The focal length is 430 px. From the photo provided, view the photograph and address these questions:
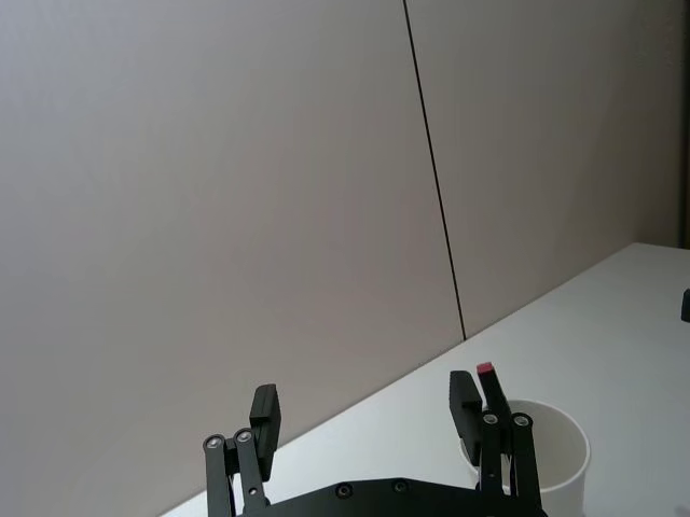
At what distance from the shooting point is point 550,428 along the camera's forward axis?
0.32m

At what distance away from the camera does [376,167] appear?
50.5 cm

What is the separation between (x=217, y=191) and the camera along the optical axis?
1.403 ft

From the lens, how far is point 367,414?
1.719 ft

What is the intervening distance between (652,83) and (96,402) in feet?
3.04

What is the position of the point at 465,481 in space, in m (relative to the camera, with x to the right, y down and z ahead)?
(0.115, 0.224, 0.410)

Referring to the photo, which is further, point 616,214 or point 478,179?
point 616,214

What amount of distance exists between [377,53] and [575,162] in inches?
14.92

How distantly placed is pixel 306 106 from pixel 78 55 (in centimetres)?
20.9

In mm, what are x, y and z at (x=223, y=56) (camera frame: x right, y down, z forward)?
(-119, -189, 408)

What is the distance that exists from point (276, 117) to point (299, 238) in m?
0.13

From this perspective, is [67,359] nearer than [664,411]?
Yes

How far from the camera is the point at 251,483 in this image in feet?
0.47

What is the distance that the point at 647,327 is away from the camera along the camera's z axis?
1.826ft

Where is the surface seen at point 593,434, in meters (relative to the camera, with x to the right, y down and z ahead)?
(0.250, 0.185, 0.426)

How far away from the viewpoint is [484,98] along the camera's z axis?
21.98 inches

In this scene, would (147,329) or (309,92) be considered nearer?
(147,329)

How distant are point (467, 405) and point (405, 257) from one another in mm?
388

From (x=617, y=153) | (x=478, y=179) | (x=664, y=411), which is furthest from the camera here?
(x=617, y=153)

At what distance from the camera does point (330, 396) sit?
1.749 feet

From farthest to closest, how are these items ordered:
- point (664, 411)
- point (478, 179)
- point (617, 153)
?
point (617, 153) → point (478, 179) → point (664, 411)

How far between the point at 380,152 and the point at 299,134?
103 millimetres

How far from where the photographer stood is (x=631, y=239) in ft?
2.51
